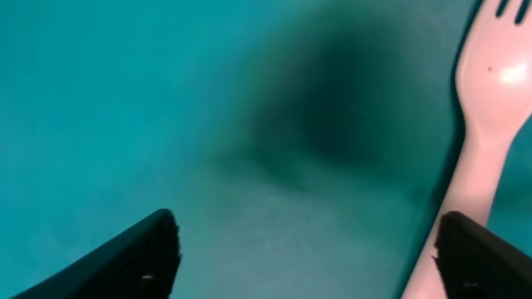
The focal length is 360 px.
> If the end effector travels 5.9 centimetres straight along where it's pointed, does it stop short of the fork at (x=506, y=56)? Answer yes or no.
no
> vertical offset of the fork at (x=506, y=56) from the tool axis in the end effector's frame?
up 3.9 centimetres
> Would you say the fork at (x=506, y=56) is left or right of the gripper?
right
